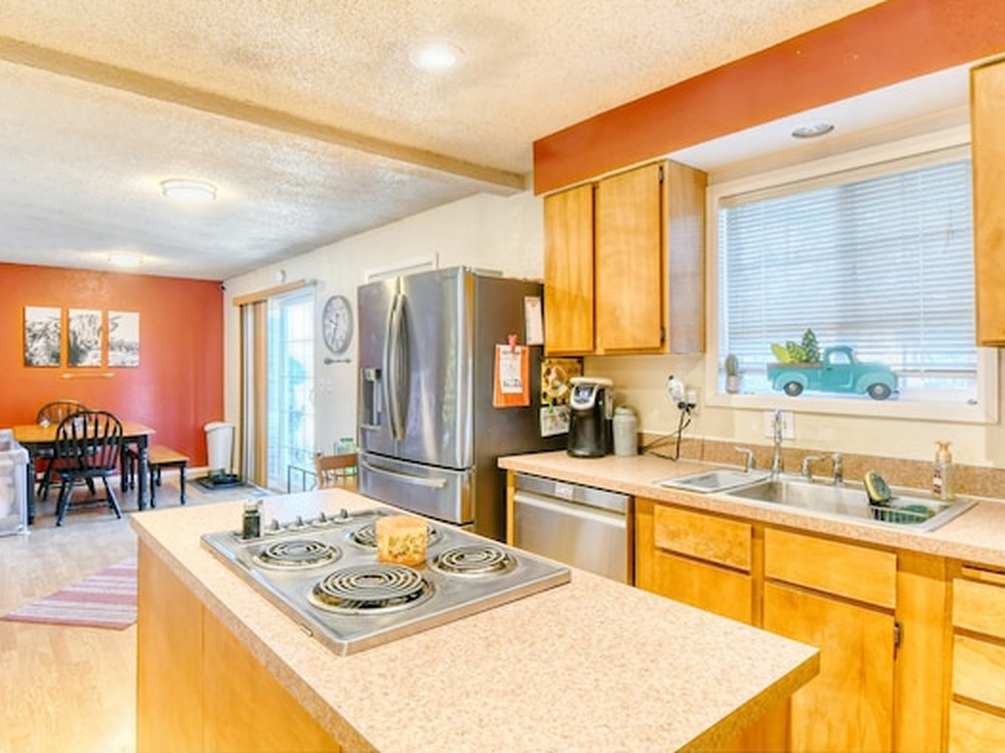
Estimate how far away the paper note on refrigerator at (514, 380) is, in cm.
293.2
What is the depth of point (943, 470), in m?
1.98
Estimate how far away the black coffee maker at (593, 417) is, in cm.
283.2
